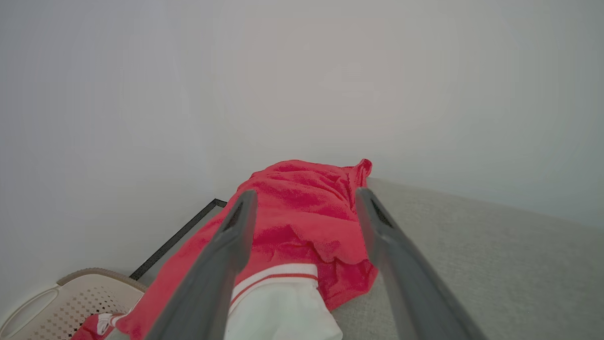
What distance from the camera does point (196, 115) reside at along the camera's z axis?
26.47 inches

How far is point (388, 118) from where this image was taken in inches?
17.42

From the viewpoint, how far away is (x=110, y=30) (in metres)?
0.461

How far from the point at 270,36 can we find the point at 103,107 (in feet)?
1.216

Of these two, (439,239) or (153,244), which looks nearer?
(439,239)

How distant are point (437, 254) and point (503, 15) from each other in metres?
0.332

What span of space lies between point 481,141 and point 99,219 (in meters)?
0.792

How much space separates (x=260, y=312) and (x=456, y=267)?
0.649 ft

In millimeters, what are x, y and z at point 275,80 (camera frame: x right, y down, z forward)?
(-54, -186, 503)

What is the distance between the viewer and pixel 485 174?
42.3cm

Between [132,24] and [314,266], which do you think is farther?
[132,24]

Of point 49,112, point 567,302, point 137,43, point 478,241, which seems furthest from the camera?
point 137,43

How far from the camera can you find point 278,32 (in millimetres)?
448

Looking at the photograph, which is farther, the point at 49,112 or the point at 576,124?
the point at 49,112

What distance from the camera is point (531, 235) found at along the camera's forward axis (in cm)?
28.4

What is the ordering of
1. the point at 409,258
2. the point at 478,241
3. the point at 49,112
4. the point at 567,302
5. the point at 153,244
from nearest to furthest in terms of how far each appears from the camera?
the point at 409,258 < the point at 567,302 < the point at 478,241 < the point at 49,112 < the point at 153,244

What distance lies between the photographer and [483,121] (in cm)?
38.3

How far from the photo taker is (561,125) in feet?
1.126

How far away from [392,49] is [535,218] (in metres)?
0.317

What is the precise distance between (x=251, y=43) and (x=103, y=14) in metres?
0.282

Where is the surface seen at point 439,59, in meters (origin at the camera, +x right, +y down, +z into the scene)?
(0.214, -0.172, 0.365)

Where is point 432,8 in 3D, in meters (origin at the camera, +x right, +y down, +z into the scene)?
(0.190, -0.236, 0.336)

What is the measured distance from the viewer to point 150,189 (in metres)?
0.650
